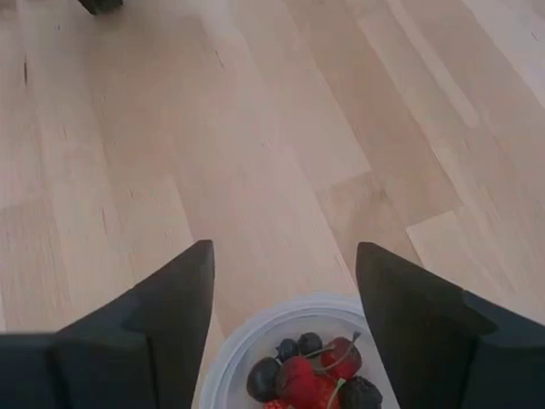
How wide is the bright red fruit near (340,359), so I know how far to open the claw, in centimetres?
=> 2.3 centimetres.
Camera distance of the bright red fruit near (340,359), in centimetres?
=> 21.1 centimetres.
Calculate the distance from the bright red fruit near (340,359) to the small dark fruit near (309,341). Use centimetres.
=> 2.1 centimetres.
